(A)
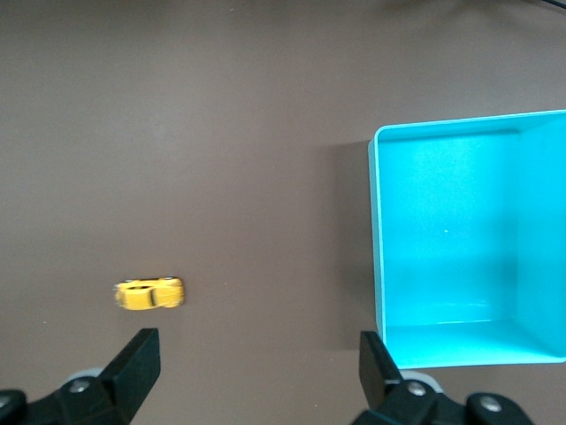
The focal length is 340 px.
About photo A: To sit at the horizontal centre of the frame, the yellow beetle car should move right.
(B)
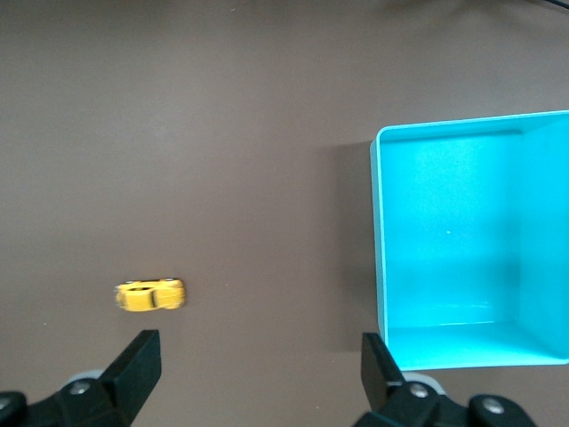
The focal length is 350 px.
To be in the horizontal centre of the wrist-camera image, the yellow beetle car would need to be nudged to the right.
